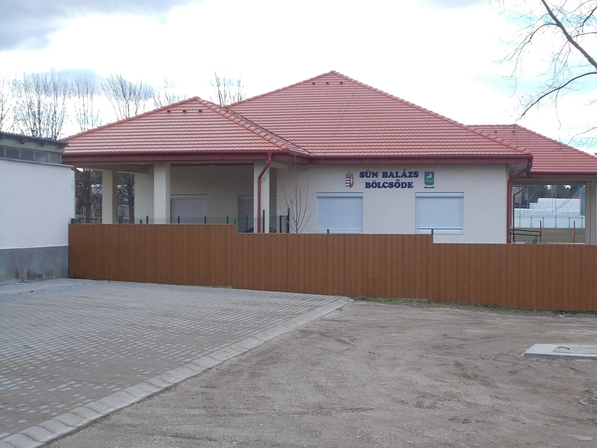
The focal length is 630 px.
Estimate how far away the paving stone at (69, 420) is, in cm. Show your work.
Endpoints: (53, 418), (82, 423)
Real size ≈ 29.0 cm
Apparent size = sqrt((82 - 53)^2 + (423 - 418)^2) = 29 px
Distance from the camera = focal length * real size / apparent size = 630 * 29.0 / 29 = 630.0 cm
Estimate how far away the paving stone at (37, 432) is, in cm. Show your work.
Endpoints: (19, 432), (52, 435)
Real size ≈ 30.3 cm
Apparent size = sqrt((52 - 19)^2 + (435 - 432)^2) = 33 px
Distance from the camera = focal length * real size / apparent size = 630 * 30.3 / 33 = 578.5 cm
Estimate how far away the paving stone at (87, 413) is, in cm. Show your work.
Endpoints: (72, 413), (96, 401)
Real size ≈ 27.0 cm
Apparent size = sqrt((96 - 72)^2 + (413 - 401)^2) = 27 px
Distance from the camera = focal length * real size / apparent size = 630 * 27.0 / 27 = 630.0 cm
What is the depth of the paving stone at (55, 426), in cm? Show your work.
Endpoints: (37, 425), (72, 428)
Real size ≈ 32.9 cm
Apparent size = sqrt((72 - 37)^2 + (428 - 425)^2) = 35 px
Distance from the camera = focal length * real size / apparent size = 630 * 32.9 / 35 = 592.2 cm
